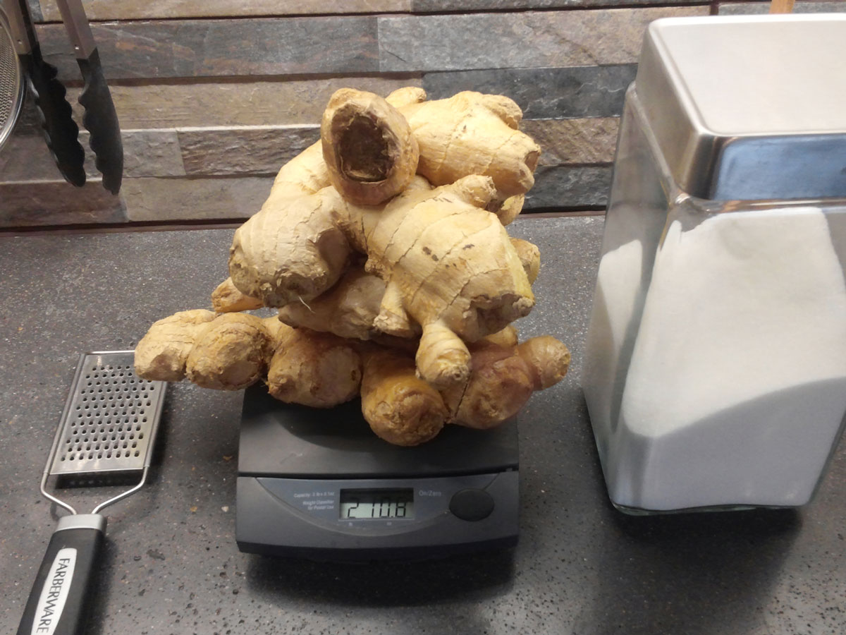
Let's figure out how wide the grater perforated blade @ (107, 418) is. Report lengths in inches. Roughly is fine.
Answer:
2 in
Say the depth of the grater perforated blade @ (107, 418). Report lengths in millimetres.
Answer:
699 mm
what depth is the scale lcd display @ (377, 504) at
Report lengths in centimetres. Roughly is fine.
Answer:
62 cm
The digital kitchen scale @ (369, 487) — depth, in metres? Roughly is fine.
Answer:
0.62 m
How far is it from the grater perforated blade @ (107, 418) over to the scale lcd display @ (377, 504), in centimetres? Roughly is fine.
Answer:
19 cm
